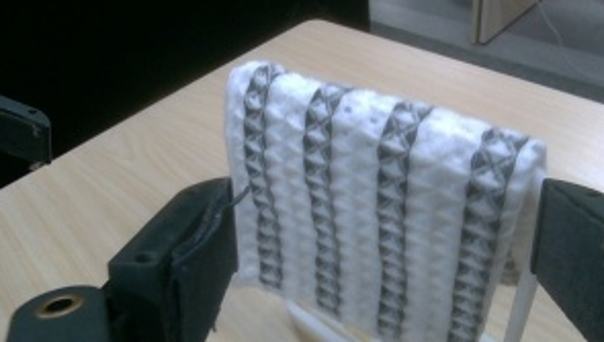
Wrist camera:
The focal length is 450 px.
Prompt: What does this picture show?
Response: A white cloth with dark grey patterned stripes hangs over a light-coloured stand on a wooden-looking table, with dark gripper jaws on either side.

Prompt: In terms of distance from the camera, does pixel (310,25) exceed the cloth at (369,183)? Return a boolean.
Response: True

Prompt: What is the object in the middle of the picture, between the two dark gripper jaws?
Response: A striped cloth or towel

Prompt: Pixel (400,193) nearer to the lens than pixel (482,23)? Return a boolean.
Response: True

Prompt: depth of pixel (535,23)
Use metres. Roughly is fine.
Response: 1.74 m

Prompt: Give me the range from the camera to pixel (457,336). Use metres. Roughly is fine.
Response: 0.20 m

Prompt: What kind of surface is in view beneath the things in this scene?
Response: It is a light wood-grain tabletop.

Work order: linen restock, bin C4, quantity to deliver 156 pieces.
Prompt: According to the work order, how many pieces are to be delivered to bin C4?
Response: The work order calls for 156 pieces.

